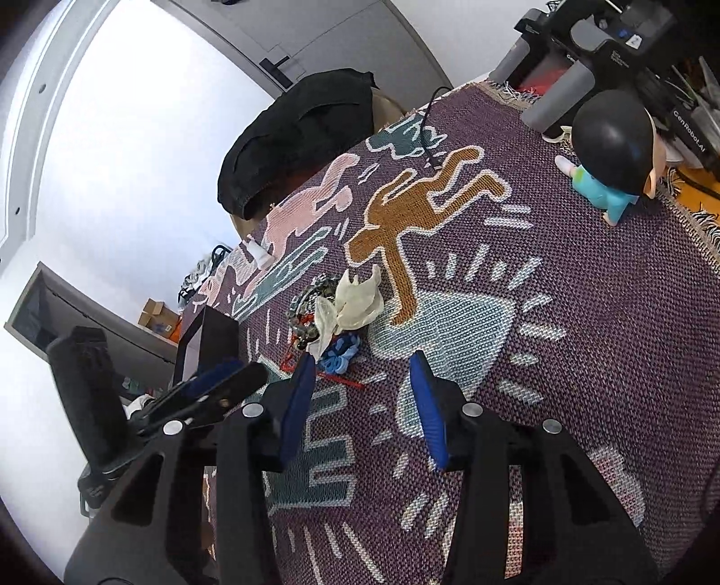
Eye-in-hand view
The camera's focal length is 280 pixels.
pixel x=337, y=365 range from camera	20.9 centimeters
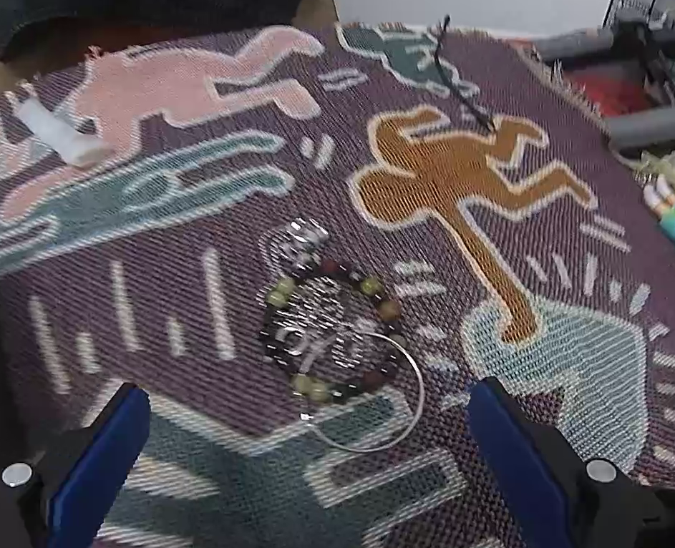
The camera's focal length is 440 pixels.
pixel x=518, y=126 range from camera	31.9 centimeters
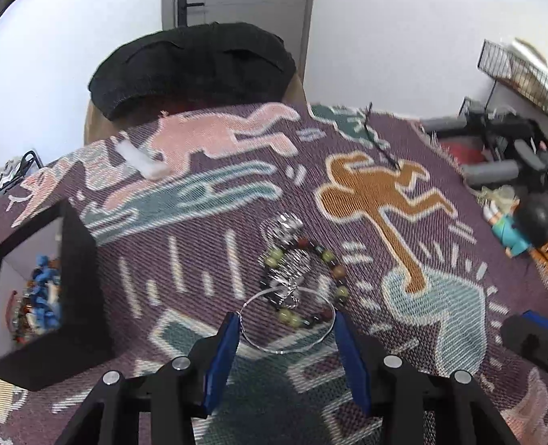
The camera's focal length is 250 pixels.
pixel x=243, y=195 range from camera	23.4 centimeters
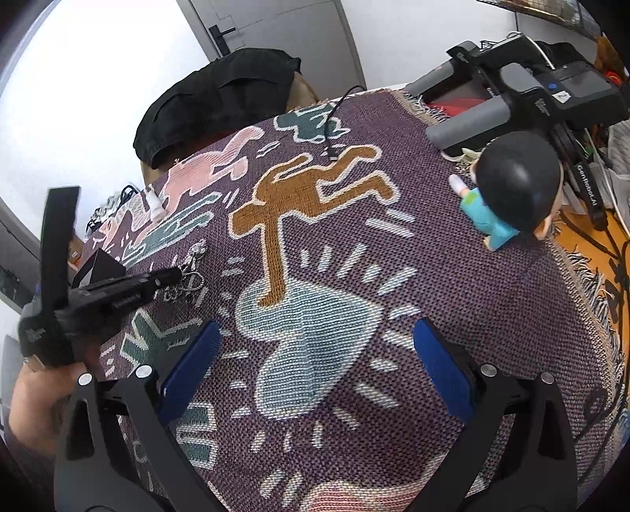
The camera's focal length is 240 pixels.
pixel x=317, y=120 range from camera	33.3 centimeters
